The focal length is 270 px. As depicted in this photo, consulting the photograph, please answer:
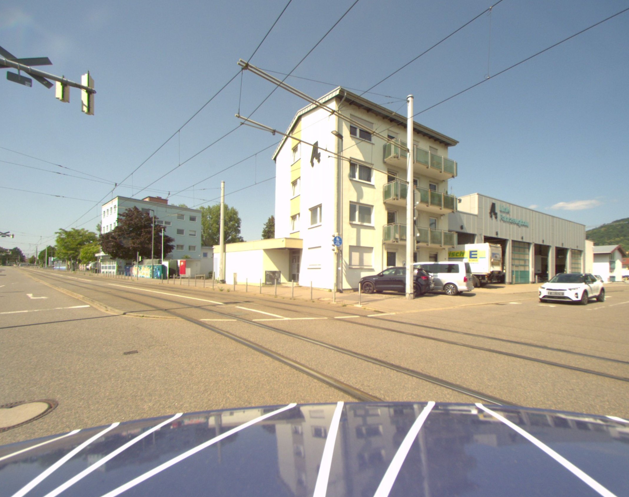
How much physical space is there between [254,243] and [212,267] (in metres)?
7.63

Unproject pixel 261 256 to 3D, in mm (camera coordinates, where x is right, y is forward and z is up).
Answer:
(-3882, 21099, -650)

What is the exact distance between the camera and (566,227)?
109 ft

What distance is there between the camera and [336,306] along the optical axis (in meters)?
11.4

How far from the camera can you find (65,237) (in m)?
79.3

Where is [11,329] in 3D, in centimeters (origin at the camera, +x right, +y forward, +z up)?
(-815, 809, -225)

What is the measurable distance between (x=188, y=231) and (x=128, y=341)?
6049 centimetres

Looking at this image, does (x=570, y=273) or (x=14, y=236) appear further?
(x=14, y=236)

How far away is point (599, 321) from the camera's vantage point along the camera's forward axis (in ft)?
26.4

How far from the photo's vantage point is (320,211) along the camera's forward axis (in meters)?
18.1

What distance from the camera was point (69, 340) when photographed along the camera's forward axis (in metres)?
6.70

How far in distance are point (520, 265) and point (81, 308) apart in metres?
35.7

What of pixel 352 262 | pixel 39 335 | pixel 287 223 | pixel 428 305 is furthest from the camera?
pixel 287 223

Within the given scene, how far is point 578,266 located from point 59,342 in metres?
52.8

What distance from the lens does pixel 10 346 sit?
6340mm

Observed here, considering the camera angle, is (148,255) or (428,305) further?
(148,255)

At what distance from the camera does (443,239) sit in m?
18.8

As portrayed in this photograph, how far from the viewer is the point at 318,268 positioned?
1781 centimetres

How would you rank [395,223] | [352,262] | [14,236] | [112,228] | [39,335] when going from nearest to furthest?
1. [39,335]
2. [352,262]
3. [395,223]
4. [14,236]
5. [112,228]

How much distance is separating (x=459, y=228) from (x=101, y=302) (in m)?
24.4

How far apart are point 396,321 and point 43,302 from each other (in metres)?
17.0

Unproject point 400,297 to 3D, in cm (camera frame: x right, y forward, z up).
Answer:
(484, 1425, -269)

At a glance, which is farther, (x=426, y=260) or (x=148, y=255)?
(x=148, y=255)
